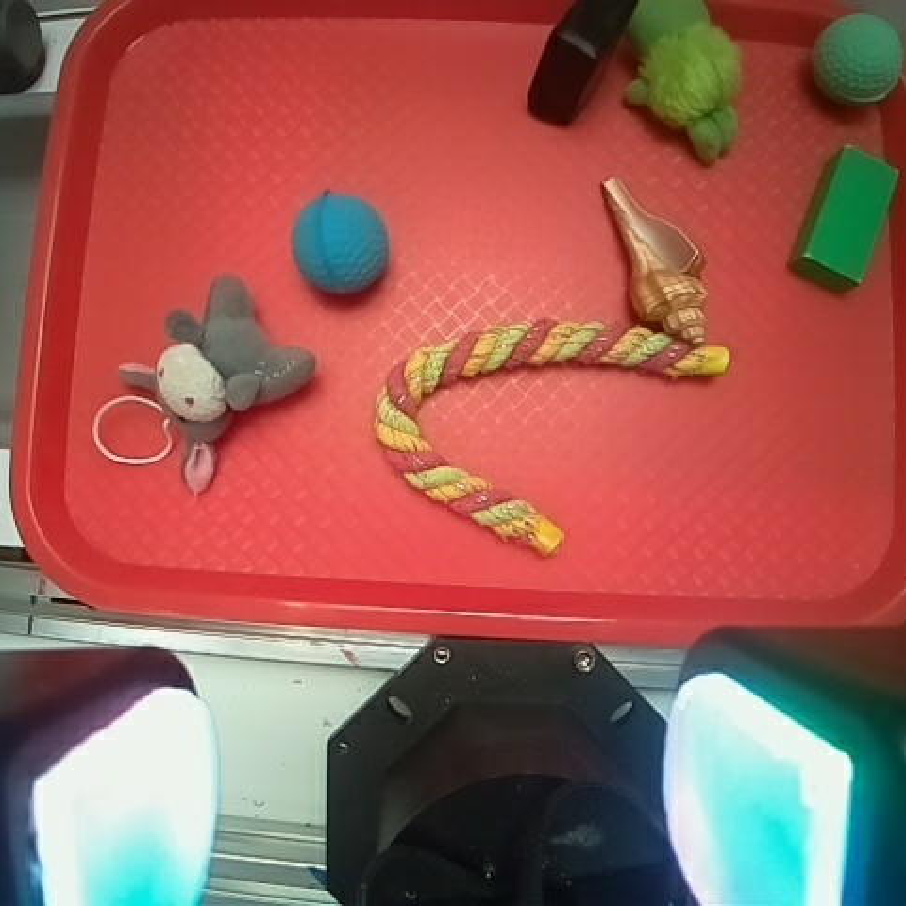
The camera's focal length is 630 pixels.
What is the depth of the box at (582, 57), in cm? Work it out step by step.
Real span ≈ 2.6 cm
Edge pixels: (548, 41), (605, 68)
Apparent span = √((605 − 548)² + (68 − 41)²) = 63 px
Distance = focal length × real span ÷ apparent span = 630 × 2.6 ÷ 63 = 26.0 cm
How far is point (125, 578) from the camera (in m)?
0.269
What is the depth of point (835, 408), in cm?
26.9
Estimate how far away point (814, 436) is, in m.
0.269
